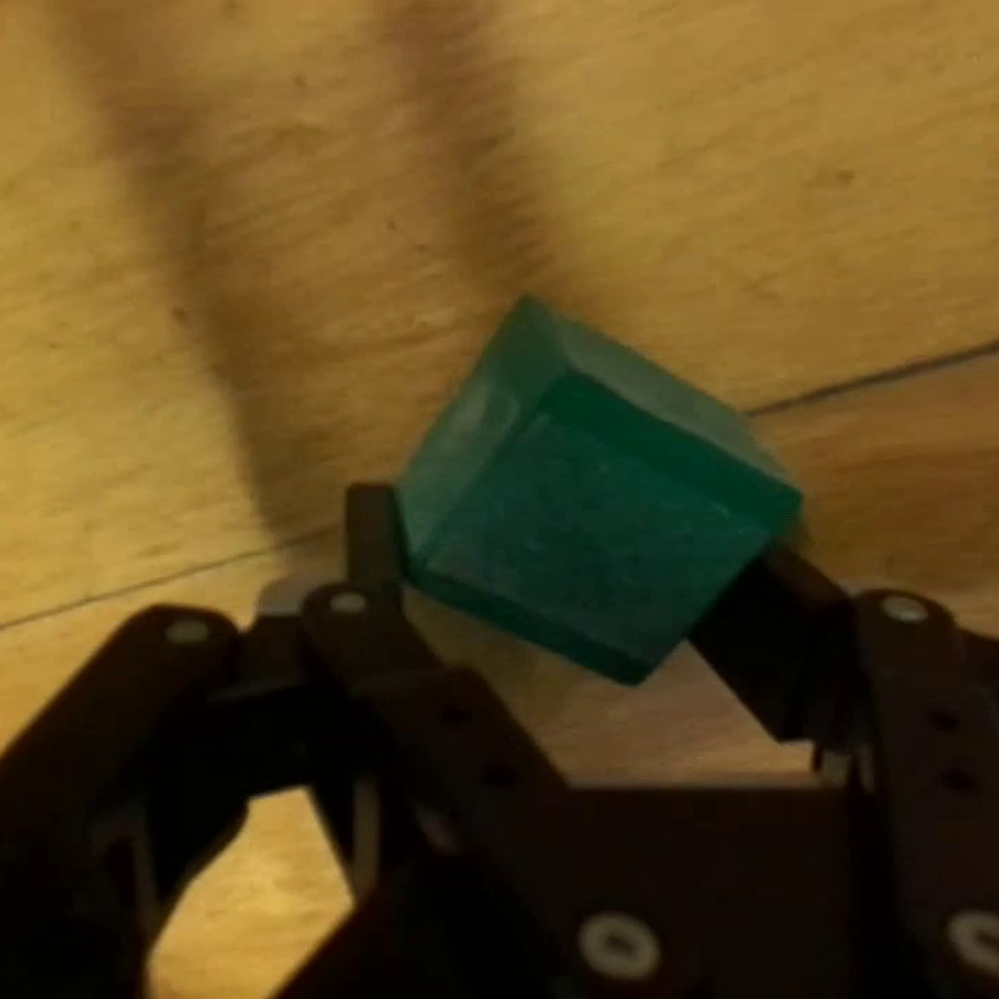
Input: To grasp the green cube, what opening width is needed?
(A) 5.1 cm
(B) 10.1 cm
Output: (A) 5.1 cm
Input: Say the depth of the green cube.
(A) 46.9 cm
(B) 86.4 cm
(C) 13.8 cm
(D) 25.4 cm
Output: (C) 13.8 cm
